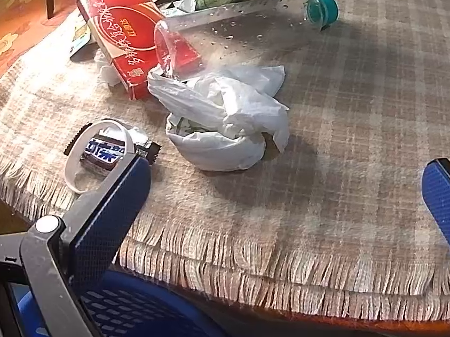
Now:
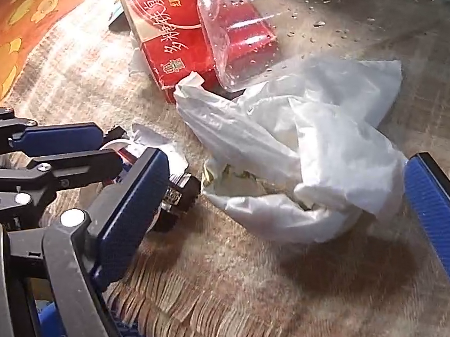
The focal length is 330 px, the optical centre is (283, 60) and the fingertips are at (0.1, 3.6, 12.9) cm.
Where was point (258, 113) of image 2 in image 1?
[197, 88]
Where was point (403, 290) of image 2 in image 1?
[304, 197]
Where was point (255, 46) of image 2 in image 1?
[189, 59]
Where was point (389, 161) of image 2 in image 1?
[276, 106]
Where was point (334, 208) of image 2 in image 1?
[248, 133]
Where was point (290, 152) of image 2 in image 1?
[218, 106]
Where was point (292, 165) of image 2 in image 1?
[220, 113]
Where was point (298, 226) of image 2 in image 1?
[227, 147]
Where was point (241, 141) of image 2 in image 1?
[189, 100]
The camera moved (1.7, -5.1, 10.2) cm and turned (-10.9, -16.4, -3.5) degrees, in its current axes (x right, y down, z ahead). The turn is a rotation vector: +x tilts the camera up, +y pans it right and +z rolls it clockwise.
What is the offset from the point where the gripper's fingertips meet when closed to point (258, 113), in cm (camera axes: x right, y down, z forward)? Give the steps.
Match in image 1: (197, 88)
Lens distortion: small
With the camera's turn undone = (197, 88) rotated by (10.9, 16.4, 3.5) degrees = (294, 22)
Disparity in y = 22 - 113 = -91 px
Pixels from centre = 22 - 60 = -38 px
Depth = (focal length * move down - pixels from centre * move ahead) / disparity = (330 * (-5.1) - (-38) * 10.2) / (-91) = (-1683 - (-387.6)) / (-91) = -1295.4 / (-91) = 14.2 cm
Right of the camera = (x - centre x) * depth / focal length = (258 - 283) * 14.2 / 330 = -1.1 cm
Down from the camera = (y - centre y) * depth / focal length = (113 - 60) * 14.2 / 330 = 2.3 cm
Offset = (right, down, depth) - fingertips = (-1.1, 2.3, 14.2) - (0.1, 3.6, 12.9) = (-1.2, -1.3, 1.3) cm
Would the fingertips close on that exact spot? no
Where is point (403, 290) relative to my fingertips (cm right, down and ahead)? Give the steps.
Match in image 1: (304, 197)
Lens distortion: too large to triangulate
Estimated depth ~ 11.9 cm
Right of the camera ~ 5.6 cm
Down from the camera ~ 10.8 cm
Offset = (right, down, depth) - fingertips = (5.6, 10.8, 11.9) - (0.1, 3.6, 12.9) = (5.5, 7.2, -1.0) cm
Would the fingertips close on that exact spot? no
